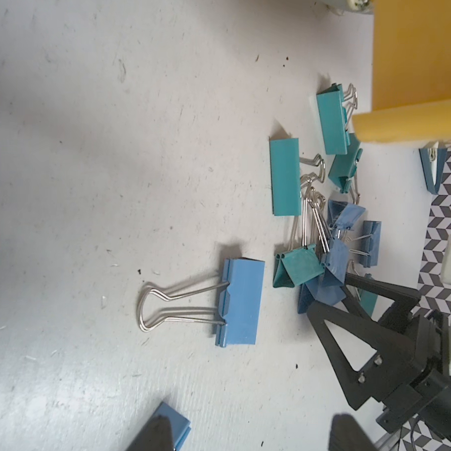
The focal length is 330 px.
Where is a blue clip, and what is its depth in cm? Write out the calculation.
Position in the image: (238, 307)
Edges: (235, 344), (245, 258)
Apparent size = √((245 - 235)² + (344 - 258)²) = 87 px
Real size ≈ 5.1 cm
Distance from the camera = focal length × real size / apparent size = 330 × 5.1 / 87 = 19.3 cm
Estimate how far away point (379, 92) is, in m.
0.10
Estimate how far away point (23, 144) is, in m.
0.12
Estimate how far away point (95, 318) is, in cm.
14.9
